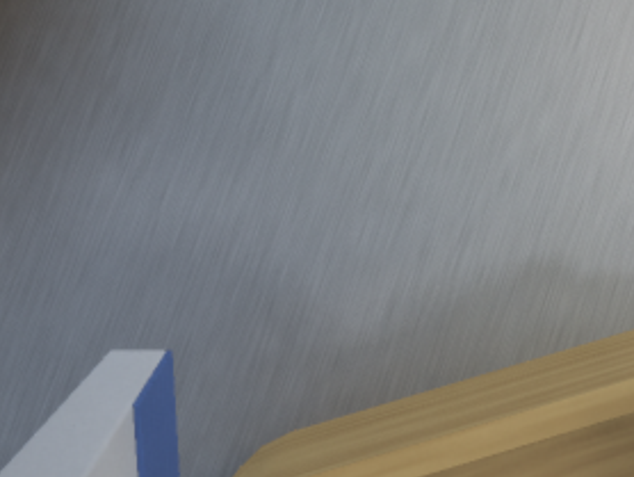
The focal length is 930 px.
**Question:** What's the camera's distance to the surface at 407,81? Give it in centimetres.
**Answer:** Close to 22.1 centimetres.

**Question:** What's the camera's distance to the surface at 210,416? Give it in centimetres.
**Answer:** Close to 21.8 centimetres.

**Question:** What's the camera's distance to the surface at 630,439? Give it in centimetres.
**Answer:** Close to 21.1 centimetres.

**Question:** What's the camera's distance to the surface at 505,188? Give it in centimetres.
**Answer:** Close to 21.8 centimetres.

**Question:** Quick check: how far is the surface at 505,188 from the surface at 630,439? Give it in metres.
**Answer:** Roughly 0.065 metres in a straight line.

